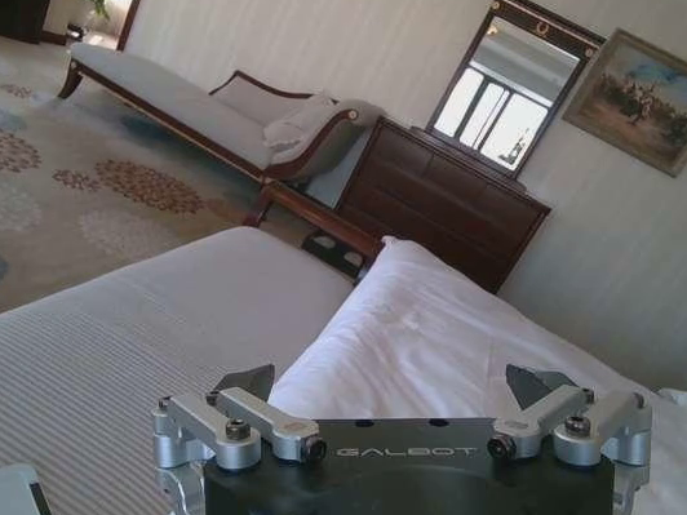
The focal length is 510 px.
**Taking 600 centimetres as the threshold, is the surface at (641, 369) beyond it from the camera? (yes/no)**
No.

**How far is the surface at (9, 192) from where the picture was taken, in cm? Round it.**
202 centimetres.

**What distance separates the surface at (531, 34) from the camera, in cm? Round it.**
308 centimetres.

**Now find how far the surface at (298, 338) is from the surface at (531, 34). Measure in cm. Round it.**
276 centimetres.

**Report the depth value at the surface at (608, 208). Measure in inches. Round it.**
126 inches.

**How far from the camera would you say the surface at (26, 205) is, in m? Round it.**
2.00 metres.

